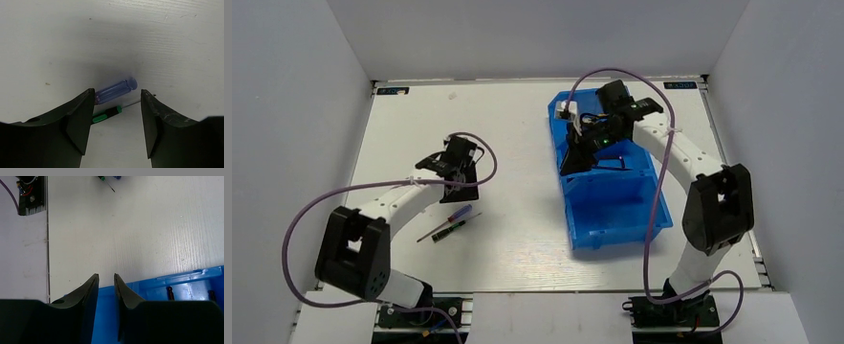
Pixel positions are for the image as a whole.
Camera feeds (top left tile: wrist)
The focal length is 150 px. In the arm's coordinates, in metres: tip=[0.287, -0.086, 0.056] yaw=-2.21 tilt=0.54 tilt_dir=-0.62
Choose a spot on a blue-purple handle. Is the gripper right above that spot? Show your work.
Blue-purple handle: pixel (115, 90)
Spot straight below the gripper: (119, 76)
Error right in the image ≈ -0.004 m
Error up in the image ≈ -0.016 m
Image right, in the arm's axes = (cos(yaw), sin(yaw)) = (cos(-2.21), sin(-2.21)) = (-0.597, -0.803)
Image up, in the arm's axes = (-sin(yaw), cos(yaw)) = (0.803, -0.597)
Move = error right × image right + error up × image up = -0.004 × (-0.597, -0.803) + (-0.016) × (0.803, -0.597) = (-0.010, 0.013) m
Goal = tip + move = (0.287, -0.086) + (-0.010, 0.013) = (0.277, -0.073) m
Distance to move = √((-0.010)² + 0.013²) = 0.016 m
Lined up (within 0.02 m)? 0.016 < 0.02, so yes
